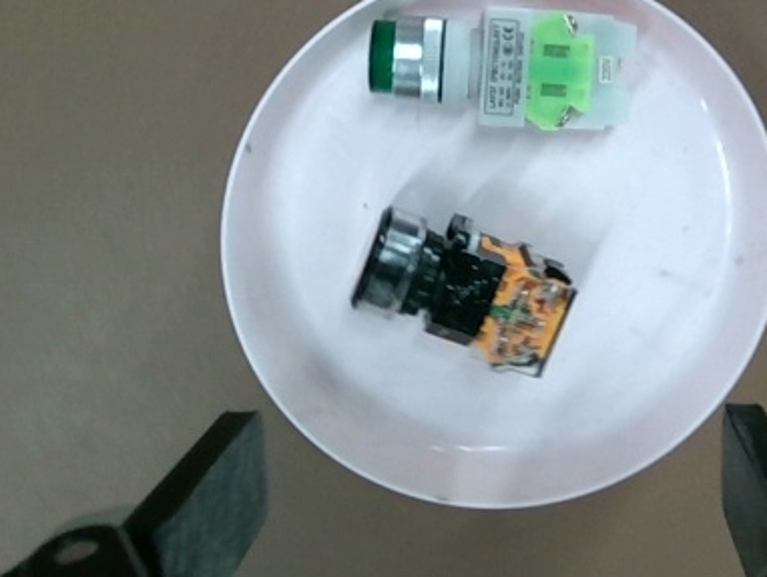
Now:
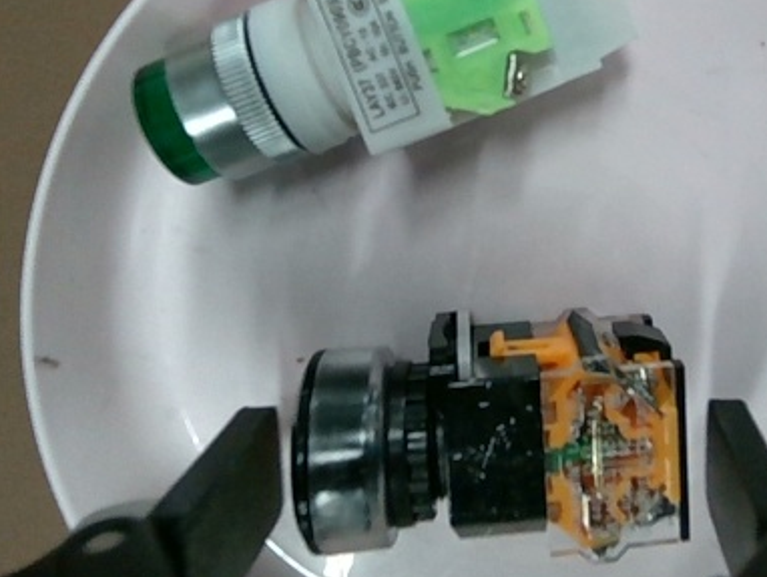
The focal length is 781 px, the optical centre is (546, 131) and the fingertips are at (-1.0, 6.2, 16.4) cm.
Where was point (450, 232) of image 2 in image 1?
[479, 174]
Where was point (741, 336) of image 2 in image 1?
[604, 296]
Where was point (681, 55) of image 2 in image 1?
[642, 137]
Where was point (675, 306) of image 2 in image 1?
[577, 264]
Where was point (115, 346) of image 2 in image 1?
[272, 155]
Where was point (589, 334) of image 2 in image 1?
[529, 258]
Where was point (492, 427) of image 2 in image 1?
[473, 280]
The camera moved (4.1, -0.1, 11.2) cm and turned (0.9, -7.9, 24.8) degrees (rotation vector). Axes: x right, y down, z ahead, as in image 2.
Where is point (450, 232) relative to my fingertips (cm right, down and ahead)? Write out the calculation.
Match in image 1: (479, 174)
Lens distortion: small
Without the rotation = (479, 174) rotated by (-0.9, 7.9, -24.8) degrees = (610, 187)
Disparity in x = 610 - 450 = 160 px
Pixels from centre = 610 - 546 = 64 px
Depth = (focal length × move right - pixels from centre × move ahead) / disparity = (781 × 4.1 - 64 × 11.2) / 160 = (3202.1 - 716.8) / 160 = 2485.3 / 160 = 15.5 cm
Right of the camera = (x - centre x) × depth / focal length = (450 - 546) × 15.5 / 781 = -1.9 cm
Down from the camera = (y - centre y) × depth / focal length = (232 - 131) × 15.5 / 781 = 2.0 cm
From the fingertips = (right, down, depth) - fingertips = (-1.9, 2.0, 15.5) - (-1.0, 6.2, 16.4) = (-0.9, -4.2, -0.9) cm
Between the fingers? no
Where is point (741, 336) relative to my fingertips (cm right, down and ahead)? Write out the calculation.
Match in image 1: (604, 296)
Lens distortion: small
Without the rotation = (604, 296) rotated by (-0.9, 7.9, -24.8) degrees = (780, 249)
Disparity in y = 249 - 336 = -87 px
Pixels from centre = 249 - 131 = 118 px
Depth = (focal length × move down - pixels from centre × move ahead) / disparity = (781 × (-0.1) - 118 × 11.2) / (-87) = (-78.1 - 1321.6) / (-87) = -1399.7 / (-87) = 16.1 cm
Right of the camera = (x - centre x) × depth / focal length = (741 - 546) × 16.1 / 781 = 4.0 cm
Down from the camera = (y - centre y) × depth / focal length = (336 - 131) × 16.1 / 781 = 4.2 cm
From the fingertips = (right, down, depth) - fingertips = (4.0, 4.2, 16.1) - (-1.0, 6.2, 16.4) = (5.0, -2.0, -0.3) cm
Between the fingers? no
